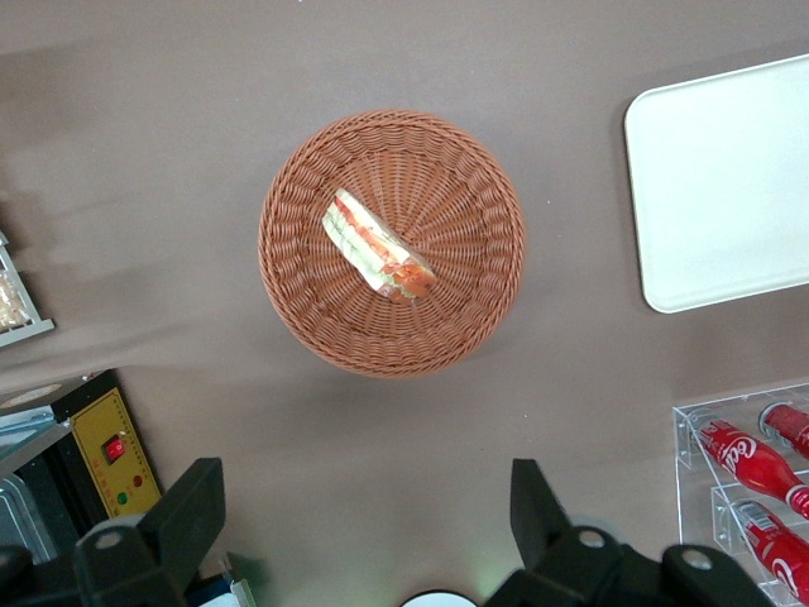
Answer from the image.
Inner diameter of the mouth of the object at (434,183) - 27.3 cm
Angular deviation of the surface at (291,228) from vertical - 36 degrees
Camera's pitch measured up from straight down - 12 degrees
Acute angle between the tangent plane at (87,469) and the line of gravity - 2 degrees
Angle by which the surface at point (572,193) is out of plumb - 90 degrees
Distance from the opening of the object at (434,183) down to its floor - 4.5 cm
